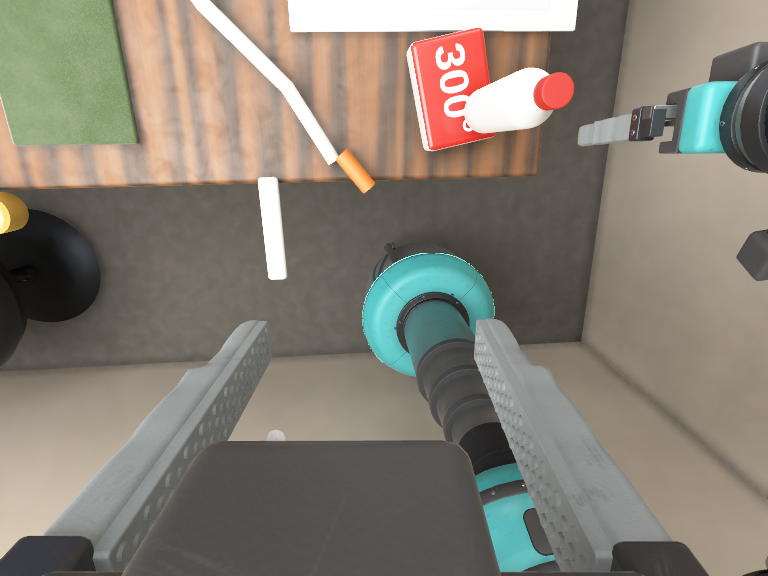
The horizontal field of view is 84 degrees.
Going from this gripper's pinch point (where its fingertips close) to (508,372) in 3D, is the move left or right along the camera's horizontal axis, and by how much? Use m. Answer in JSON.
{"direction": "right", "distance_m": 0.042}

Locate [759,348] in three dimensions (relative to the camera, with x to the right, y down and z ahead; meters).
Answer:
(0.795, 0.128, 0.894)

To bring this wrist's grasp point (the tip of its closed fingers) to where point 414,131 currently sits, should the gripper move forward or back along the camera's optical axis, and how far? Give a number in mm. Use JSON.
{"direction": "forward", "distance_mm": 463}

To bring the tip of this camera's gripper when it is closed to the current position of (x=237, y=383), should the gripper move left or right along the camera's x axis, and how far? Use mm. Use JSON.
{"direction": "left", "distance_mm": 41}

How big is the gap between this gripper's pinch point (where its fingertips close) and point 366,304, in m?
0.960

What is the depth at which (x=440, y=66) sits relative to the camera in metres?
0.560

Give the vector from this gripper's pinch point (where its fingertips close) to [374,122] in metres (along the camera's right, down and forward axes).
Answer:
(-0.009, -0.264, 0.455)

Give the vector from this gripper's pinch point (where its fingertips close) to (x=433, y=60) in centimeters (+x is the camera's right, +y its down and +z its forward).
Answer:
(7.0, -32.0, 39.0)

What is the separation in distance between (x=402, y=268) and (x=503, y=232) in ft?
1.762

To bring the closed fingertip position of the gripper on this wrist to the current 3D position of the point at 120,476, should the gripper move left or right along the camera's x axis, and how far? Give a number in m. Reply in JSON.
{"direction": "left", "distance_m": 0.049}

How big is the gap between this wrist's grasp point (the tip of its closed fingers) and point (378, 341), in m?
0.957

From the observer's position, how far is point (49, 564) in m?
0.066

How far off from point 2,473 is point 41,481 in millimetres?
118

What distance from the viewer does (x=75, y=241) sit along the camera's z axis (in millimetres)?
1335

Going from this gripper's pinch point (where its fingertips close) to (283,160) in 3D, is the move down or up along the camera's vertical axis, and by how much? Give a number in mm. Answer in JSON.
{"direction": "up", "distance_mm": 210}

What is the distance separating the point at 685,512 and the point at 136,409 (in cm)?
140.1

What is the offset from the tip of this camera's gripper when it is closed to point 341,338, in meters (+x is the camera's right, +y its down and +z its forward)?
(-0.150, 0.163, 1.368)

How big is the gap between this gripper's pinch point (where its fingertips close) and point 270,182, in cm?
51.9

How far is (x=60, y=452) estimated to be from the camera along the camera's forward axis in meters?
1.071

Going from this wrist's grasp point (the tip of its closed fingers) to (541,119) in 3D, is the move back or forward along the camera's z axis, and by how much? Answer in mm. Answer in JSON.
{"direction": "forward", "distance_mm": 260}
